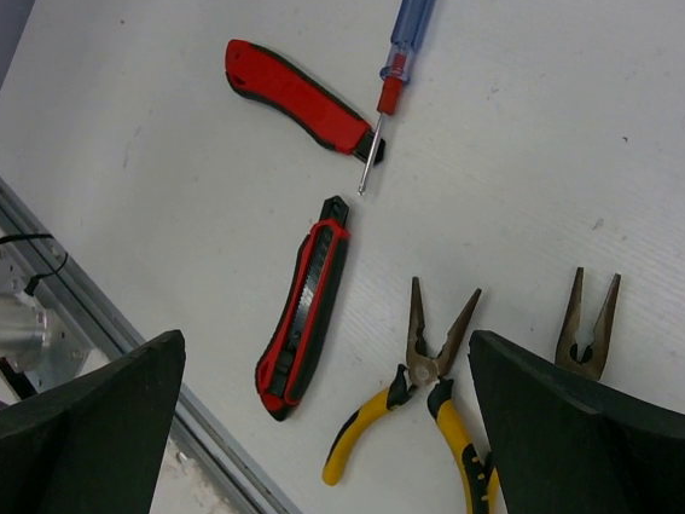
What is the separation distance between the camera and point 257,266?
1.196ft

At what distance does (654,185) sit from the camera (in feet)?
0.82

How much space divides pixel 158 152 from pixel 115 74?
11.2cm

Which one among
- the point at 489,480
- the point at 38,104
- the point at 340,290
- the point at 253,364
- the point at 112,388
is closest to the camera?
the point at 112,388

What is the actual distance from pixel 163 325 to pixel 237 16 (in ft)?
0.88

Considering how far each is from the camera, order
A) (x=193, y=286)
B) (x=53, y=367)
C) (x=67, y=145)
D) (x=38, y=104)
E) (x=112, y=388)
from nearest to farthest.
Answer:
(x=112, y=388) < (x=193, y=286) < (x=53, y=367) < (x=67, y=145) < (x=38, y=104)

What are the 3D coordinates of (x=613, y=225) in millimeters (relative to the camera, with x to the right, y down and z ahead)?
(146, -17, 258)

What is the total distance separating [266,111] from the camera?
37.4cm

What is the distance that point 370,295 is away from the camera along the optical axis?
1.048 feet

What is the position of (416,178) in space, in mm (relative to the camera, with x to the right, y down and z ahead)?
(48, -51, 312)

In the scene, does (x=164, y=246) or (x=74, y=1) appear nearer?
(x=164, y=246)

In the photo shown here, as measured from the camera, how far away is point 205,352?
1.249ft

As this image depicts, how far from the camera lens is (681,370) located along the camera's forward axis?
23.8 cm

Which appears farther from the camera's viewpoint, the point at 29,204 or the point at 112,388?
the point at 29,204

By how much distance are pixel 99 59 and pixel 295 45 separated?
0.24m

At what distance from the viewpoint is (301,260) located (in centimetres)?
32.9

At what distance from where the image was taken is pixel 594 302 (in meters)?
0.26

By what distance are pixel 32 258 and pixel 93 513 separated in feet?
1.65

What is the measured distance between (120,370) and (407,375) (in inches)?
8.30

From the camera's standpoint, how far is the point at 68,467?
8.2 cm

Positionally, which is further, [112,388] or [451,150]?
[451,150]

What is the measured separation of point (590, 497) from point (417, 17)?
0.30 m

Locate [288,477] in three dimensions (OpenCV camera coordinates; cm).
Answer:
(-3.9, 15.7, 33.4)
